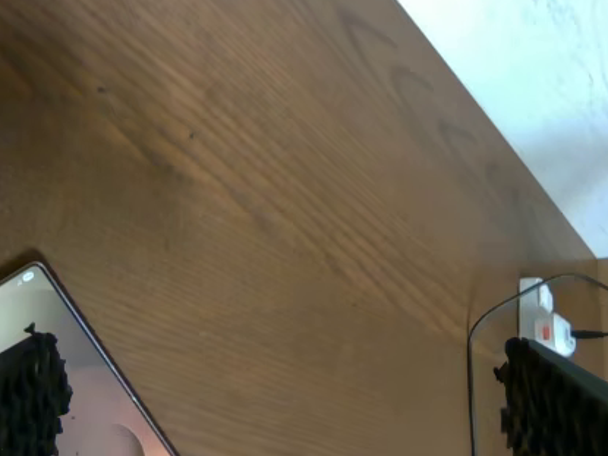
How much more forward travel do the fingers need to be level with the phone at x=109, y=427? about 96 mm
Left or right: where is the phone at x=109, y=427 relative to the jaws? left
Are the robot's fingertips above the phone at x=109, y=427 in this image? yes
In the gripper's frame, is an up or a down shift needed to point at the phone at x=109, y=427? down
